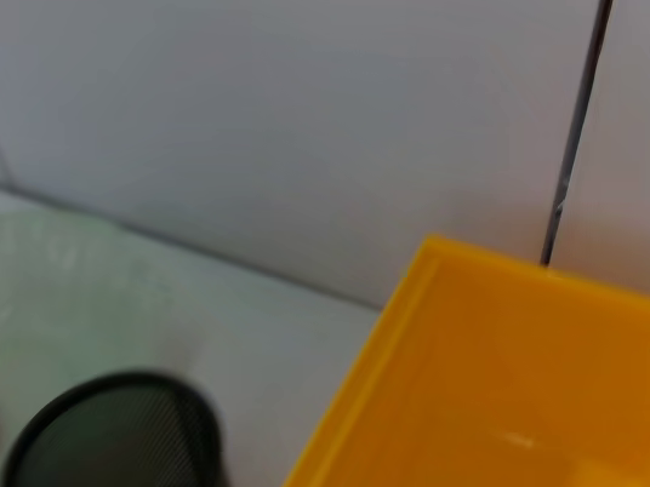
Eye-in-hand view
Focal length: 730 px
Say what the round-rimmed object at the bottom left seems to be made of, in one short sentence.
It seems to be made of black metal mesh.
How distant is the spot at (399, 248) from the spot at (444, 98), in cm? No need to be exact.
11
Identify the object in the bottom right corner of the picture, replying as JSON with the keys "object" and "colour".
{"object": "open bin or tray", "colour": "yellow-orange"}
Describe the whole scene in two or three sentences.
A yellow-orange open container fills the lower right of this blurry view, and the rim of a black mesh holder shows at the lower left. A pale, greenish, see-through item lies at the left edge on a white surface. Behind them are plain whitish panels with a narrow dark gap between two of them at the upper right.
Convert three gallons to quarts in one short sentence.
Three gallons is 12 quarts.
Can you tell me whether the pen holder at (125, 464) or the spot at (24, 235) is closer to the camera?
pen holder at (125, 464)
